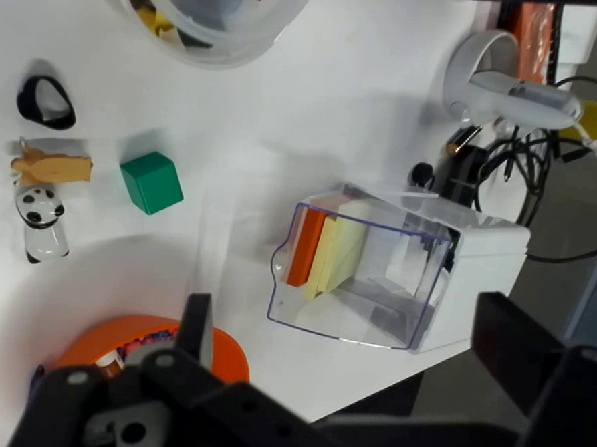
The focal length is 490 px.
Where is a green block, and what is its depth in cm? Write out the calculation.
Pixel: (150, 176)
Opposite edges: (142, 156), (163, 209)
Apparent size = √((163 - 142)² + (209 - 156)²) = 57 px
Physical size ≈ 3.9 cm
Depth = focal length · physical size / apparent size = 490 · 3.9 / 57 = 33.5 cm
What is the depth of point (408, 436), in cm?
9.2
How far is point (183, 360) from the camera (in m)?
0.12
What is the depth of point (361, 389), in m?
0.69
